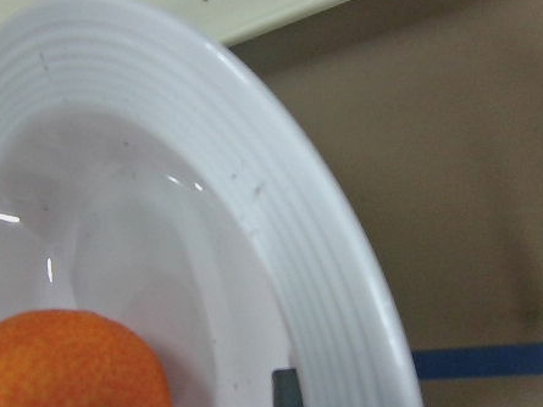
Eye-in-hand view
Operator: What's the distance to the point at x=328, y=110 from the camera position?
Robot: Around 193 mm.
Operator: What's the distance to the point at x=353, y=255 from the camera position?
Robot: Around 129 mm.
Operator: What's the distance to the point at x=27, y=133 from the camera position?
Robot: Around 182 mm.
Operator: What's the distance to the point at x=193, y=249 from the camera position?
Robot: Around 187 mm.
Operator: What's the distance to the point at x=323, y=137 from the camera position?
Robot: Around 195 mm.
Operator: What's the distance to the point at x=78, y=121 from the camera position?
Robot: Around 171 mm.
